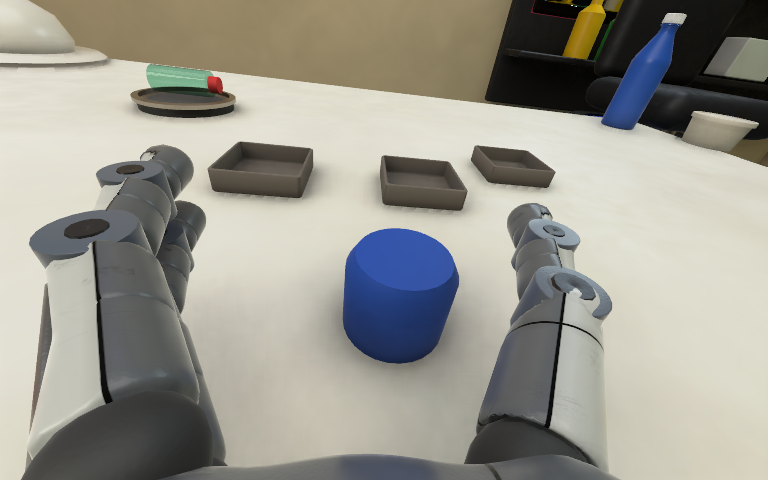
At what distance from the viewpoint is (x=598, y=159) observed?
45.8cm

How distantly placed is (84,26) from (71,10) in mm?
76

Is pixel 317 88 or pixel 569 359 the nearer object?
pixel 569 359

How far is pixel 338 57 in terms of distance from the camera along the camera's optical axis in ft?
5.850

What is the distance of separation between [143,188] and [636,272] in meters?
0.287

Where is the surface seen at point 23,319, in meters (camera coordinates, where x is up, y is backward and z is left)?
(-0.035, -0.131, 0.159)

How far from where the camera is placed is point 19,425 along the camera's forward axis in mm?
99

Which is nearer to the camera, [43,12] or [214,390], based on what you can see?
[214,390]

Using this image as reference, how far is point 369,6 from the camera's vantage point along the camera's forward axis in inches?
65.01

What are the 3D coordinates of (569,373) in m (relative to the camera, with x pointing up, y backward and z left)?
(-0.026, -0.058, -0.037)

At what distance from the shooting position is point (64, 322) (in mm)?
48

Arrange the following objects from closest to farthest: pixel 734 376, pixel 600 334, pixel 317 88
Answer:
1. pixel 600 334
2. pixel 734 376
3. pixel 317 88

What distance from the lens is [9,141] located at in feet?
0.899

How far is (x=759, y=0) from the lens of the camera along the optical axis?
1.608 meters

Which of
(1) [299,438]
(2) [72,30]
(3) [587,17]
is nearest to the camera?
(1) [299,438]

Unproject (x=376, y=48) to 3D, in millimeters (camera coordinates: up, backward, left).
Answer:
(1142, -1766, 45)

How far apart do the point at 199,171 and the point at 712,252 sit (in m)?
0.456

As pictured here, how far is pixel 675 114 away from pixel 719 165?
2.258 feet

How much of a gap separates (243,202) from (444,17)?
6.478 feet

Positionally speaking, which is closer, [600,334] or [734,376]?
[600,334]

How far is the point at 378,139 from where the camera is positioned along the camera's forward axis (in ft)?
1.351

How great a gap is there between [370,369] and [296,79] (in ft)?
6.817

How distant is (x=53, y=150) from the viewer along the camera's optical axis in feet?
0.883
